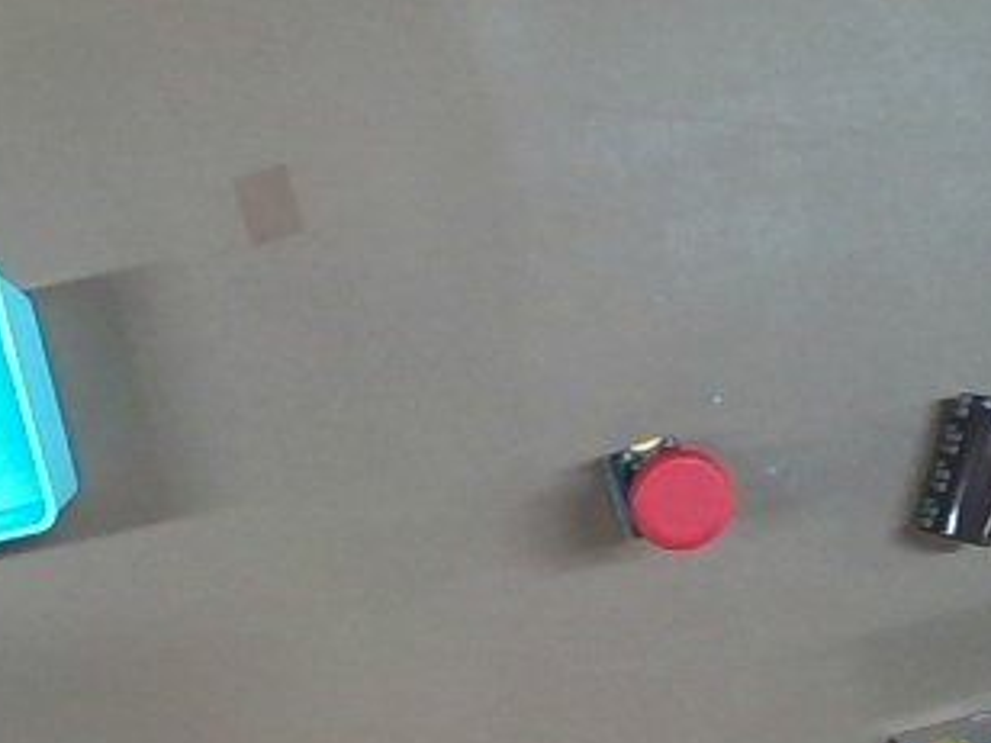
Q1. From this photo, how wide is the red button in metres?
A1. It measures about 0.040 m.

